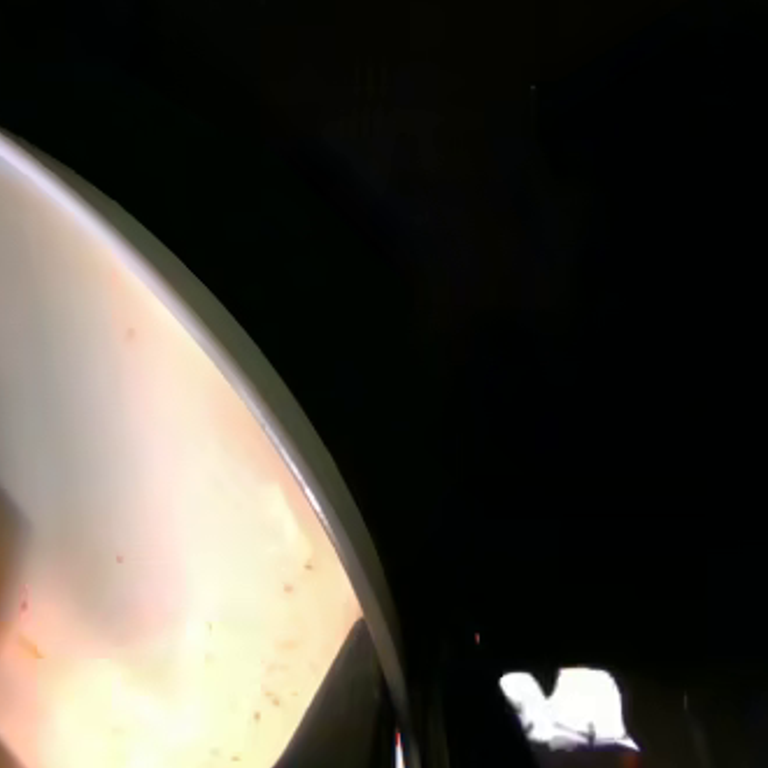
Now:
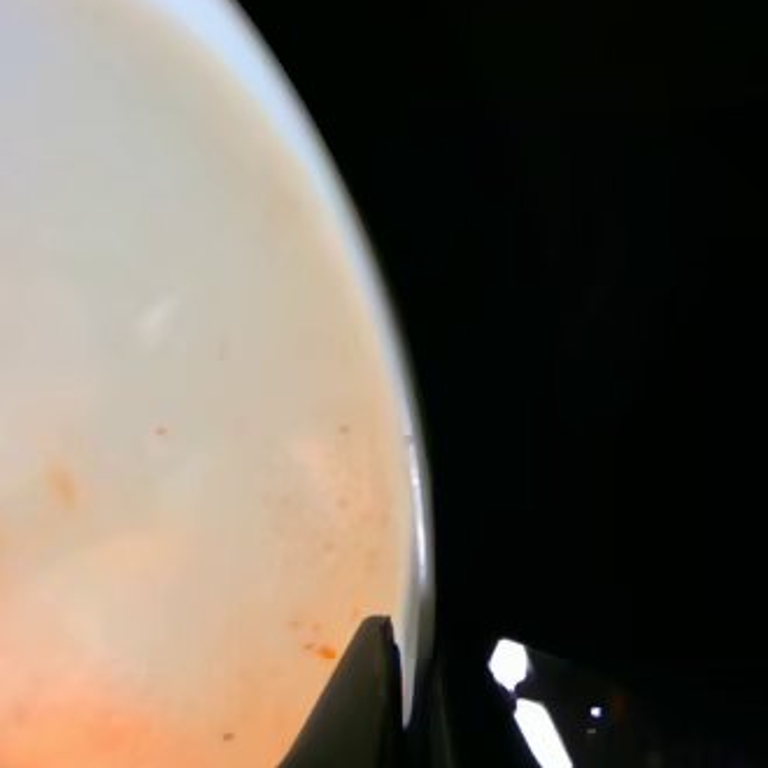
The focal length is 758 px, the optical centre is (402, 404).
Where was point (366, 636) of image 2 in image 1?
on the gripper
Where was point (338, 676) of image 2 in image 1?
on the gripper
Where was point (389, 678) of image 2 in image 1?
on the gripper
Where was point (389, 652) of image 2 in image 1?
on the gripper
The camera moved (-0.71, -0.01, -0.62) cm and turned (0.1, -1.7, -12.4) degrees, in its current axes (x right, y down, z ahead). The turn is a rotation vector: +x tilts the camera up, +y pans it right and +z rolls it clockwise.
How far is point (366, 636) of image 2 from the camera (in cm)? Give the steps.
In image 1: it moves with the camera, so can't triangulate
Depth by eye ≈ 8.5 cm
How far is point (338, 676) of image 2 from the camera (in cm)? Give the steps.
In image 1: it moves with the camera, so can't triangulate
Depth by eye ≈ 7.7 cm
